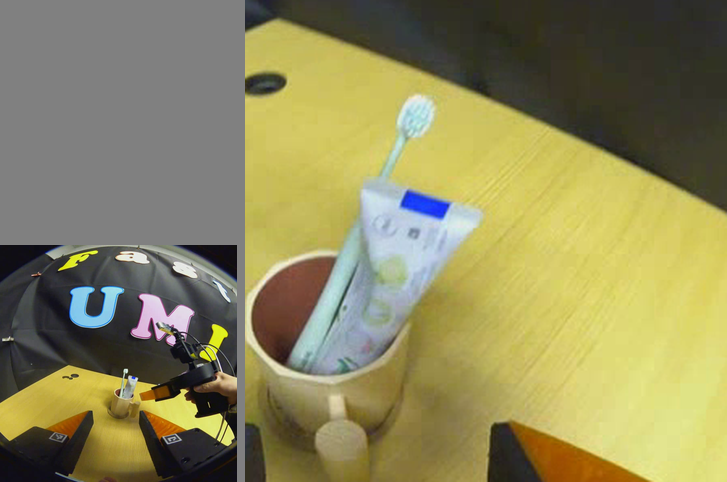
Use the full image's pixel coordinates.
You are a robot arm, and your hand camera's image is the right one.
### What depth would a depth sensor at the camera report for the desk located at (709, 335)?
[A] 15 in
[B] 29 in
A

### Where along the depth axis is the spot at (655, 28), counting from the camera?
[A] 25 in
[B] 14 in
B

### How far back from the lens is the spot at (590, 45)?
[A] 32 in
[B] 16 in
B

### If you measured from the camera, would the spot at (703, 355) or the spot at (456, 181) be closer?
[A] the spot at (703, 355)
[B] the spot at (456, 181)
A

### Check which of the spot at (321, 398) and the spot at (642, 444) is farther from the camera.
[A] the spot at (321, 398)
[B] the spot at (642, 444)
B

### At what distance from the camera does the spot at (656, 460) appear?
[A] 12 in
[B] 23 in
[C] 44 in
A

